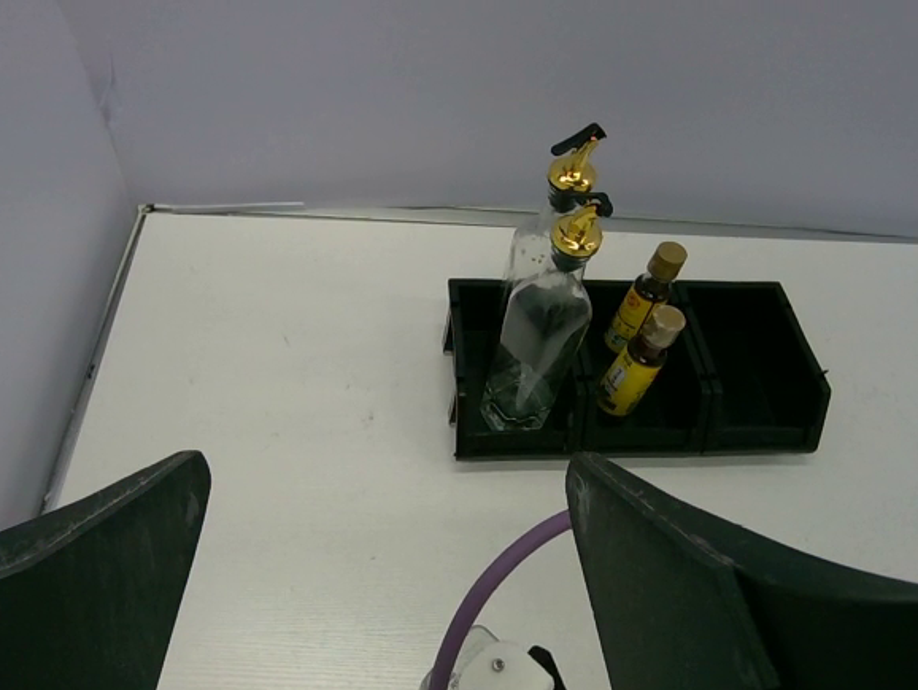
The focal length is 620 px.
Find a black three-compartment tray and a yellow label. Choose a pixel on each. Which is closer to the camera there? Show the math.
Black three-compartment tray: pixel (740, 388), depth ≈ 67.5 cm
Yellow label: pixel (628, 380), depth ≈ 58.6 cm
Compare the depths: 58.6 < 67.5
Closer to the camera: yellow label
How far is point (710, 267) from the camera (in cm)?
77.5
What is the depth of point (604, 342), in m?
0.697
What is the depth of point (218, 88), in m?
0.683
